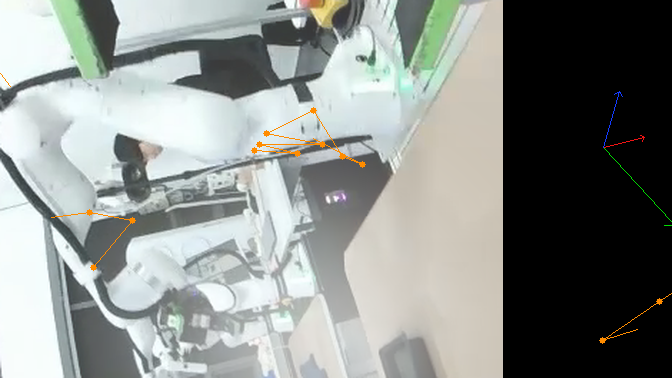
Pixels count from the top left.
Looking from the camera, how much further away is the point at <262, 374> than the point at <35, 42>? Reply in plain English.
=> 4.5 feet more distance.
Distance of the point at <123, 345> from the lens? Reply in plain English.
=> I'd estimate 14.8 feet.
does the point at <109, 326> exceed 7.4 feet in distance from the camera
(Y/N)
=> Y.
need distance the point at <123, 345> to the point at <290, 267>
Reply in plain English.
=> About 10.1 feet apart.
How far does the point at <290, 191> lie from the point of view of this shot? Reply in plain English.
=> It's 7.4 feet away.
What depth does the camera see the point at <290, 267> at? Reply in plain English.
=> Approximately 6.4 feet.
